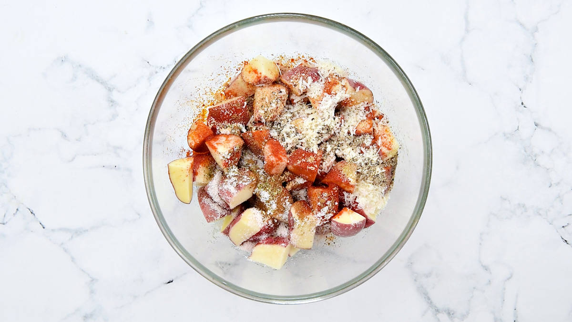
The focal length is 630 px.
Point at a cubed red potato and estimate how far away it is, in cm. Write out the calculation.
Location: (302, 225)
Edges: (301, 200), (303, 248)
Size in pixels = sqrt((303 - 301)^2 + (248 - 200)^2) = 48 px
True size: about 4.0 cm
Distance = focal length * true size / size in pixels = 630 * 4.0 / 48 = 52.5 cm
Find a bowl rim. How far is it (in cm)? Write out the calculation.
Location: (205, 269)
Edges: (157, 221), (417, 95)
Size in pixels = sqrt((417 - 157)^2 + (221 - 95)^2) = 289 px
True size: about 24.9 cm
Distance = focal length * true size / size in pixels = 630 * 24.9 / 289 = 54.3 cm
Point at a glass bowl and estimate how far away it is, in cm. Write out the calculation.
Location: (323, 256)
Edges: (262, 15), (312, 299)
Size in pixels = sqrt((312 - 262)^2 + (299 - 15)^2) = 288 px
True size: about 25.8 cm
Distance = focal length * true size / size in pixels = 630 * 25.8 / 288 = 56.4 cm
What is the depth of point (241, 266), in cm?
57.0
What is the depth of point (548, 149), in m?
0.622
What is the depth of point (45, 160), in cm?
62.3
